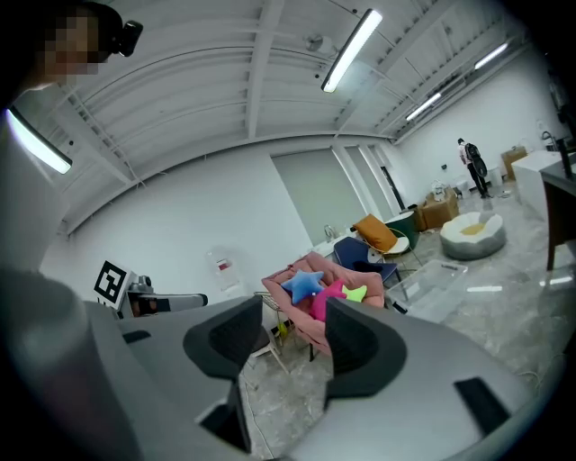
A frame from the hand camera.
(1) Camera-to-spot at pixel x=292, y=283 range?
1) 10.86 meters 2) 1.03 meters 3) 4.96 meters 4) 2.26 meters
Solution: 2
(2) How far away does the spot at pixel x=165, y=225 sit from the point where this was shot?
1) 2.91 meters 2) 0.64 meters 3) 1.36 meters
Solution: 3
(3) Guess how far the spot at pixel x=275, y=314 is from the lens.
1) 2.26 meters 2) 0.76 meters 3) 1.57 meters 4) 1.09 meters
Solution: 3
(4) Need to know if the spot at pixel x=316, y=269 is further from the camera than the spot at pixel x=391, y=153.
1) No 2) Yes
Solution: 1
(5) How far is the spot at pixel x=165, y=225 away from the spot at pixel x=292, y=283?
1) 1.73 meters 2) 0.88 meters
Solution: 1
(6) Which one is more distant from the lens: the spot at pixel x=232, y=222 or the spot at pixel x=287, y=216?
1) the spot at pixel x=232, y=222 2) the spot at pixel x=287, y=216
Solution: 2
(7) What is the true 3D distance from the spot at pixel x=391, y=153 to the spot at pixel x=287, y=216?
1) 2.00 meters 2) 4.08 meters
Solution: 2
